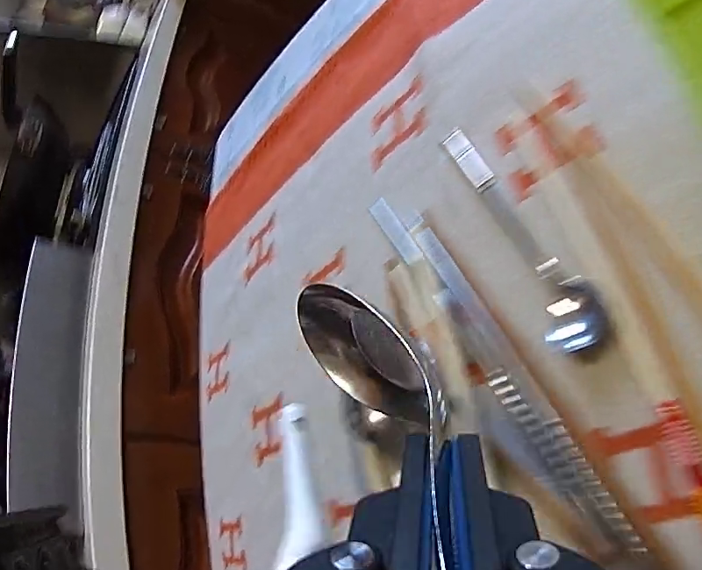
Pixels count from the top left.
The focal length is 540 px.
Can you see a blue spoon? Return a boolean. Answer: False
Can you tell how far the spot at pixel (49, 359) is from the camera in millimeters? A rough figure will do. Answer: 559
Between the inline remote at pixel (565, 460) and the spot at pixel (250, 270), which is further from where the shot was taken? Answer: Can't see any inline remote
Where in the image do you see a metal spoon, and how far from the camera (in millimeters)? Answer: (368, 354), 192 millimeters
